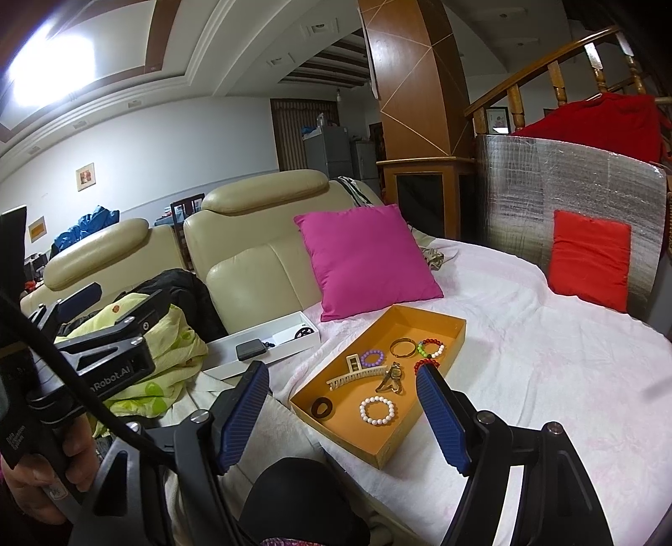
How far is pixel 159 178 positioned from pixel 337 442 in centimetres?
412.4

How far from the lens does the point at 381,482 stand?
13.76 inches

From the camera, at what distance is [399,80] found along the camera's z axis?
0.894 m

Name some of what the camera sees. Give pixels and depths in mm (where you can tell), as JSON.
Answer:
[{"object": "red cushion", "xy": [590, 261]}, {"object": "pink cushion", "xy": [366, 263], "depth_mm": 730}, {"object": "dark ring", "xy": [322, 408]}, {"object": "purple bead bracelet", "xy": [373, 358]}, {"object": "multicolour bead bracelet", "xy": [431, 347]}, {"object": "brass clip", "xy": [392, 379], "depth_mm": 493}]

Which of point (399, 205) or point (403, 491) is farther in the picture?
point (399, 205)

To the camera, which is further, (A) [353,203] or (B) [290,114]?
(B) [290,114]

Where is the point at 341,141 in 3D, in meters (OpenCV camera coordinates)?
(0.028, -2.802, 4.081)

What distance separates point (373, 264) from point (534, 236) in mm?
869

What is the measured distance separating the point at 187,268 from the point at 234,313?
349 millimetres

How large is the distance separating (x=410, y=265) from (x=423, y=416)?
48.6 centimetres

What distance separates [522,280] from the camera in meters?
0.696

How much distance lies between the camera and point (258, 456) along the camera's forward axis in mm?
403

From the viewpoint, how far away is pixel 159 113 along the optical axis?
242.3 centimetres

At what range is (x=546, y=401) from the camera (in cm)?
34.3

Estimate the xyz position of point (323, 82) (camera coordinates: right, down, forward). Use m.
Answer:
(-0.297, -3.855, 3.463)

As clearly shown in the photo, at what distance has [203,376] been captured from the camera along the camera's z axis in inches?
20.19

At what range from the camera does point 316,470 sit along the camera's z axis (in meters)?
0.295

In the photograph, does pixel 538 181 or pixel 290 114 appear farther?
pixel 290 114
